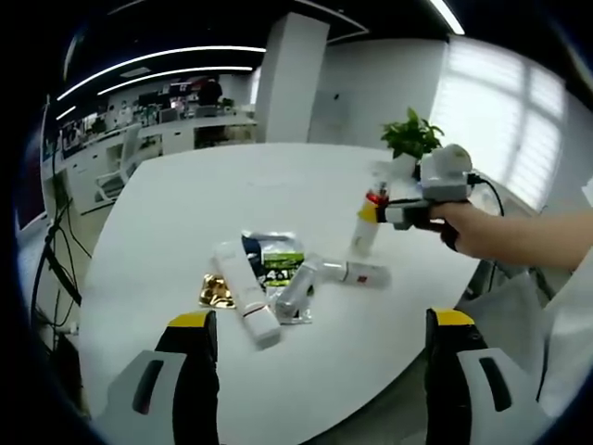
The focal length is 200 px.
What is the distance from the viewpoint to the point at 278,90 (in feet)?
7.077

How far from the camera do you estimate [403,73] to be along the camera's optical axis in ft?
5.875

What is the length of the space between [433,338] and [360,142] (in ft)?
9.998

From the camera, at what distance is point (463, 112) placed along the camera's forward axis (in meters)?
1.421

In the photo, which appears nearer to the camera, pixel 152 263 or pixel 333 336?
pixel 333 336

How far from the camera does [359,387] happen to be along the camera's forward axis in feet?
0.599

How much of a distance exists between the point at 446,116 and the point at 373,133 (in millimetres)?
1113

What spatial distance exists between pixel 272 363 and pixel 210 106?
3.904 metres

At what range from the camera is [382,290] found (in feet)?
1.063

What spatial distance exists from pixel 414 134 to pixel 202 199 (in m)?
1.026

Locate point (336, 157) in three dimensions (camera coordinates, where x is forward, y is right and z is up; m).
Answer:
(1.036, 0.119, 0.394)

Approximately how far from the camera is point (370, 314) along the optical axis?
0.920 ft

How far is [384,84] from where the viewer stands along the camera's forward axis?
2062 millimetres

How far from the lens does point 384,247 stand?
16.93 inches

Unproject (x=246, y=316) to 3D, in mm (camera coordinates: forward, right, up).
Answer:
(221, -88, -112)

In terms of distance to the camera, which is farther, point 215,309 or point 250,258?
point 250,258

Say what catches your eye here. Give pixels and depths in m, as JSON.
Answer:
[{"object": "white tube", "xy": [243, 292], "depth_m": 0.245}, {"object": "gold packet", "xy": [215, 290], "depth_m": 0.265}, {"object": "grey tube", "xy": [295, 287], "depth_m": 0.264}]

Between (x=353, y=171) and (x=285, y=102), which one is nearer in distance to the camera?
(x=353, y=171)
